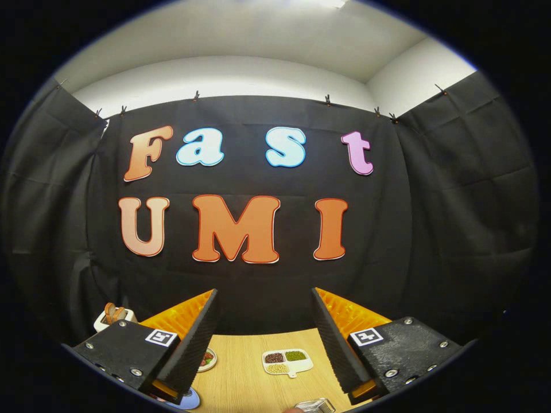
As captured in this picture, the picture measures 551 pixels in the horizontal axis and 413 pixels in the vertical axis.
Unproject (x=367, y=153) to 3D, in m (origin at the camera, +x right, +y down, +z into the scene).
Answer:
(0.470, -0.313, 0.844)

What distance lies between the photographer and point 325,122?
2.761ft

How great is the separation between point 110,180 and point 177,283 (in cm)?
70.7

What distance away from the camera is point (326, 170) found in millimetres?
796

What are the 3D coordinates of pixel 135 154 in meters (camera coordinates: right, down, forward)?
(-0.704, -0.314, 0.724)

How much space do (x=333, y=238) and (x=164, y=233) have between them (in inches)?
28.17

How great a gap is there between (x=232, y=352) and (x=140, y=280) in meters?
0.560

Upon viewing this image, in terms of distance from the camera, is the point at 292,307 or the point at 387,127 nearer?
the point at 292,307

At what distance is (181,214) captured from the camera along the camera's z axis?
70.7 centimetres

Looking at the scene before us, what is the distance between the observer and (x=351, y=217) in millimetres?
779

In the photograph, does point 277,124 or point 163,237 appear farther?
point 277,124

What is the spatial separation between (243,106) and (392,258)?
1.147 metres

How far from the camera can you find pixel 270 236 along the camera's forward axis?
2.388 feet

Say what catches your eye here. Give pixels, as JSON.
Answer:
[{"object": "small round plate", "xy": [209, 359]}, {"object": "white divided dish", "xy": [287, 361]}]

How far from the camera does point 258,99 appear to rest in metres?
0.828

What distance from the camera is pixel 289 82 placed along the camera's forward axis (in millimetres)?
1123

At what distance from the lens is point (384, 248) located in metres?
0.775

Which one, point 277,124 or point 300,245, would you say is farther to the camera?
point 277,124
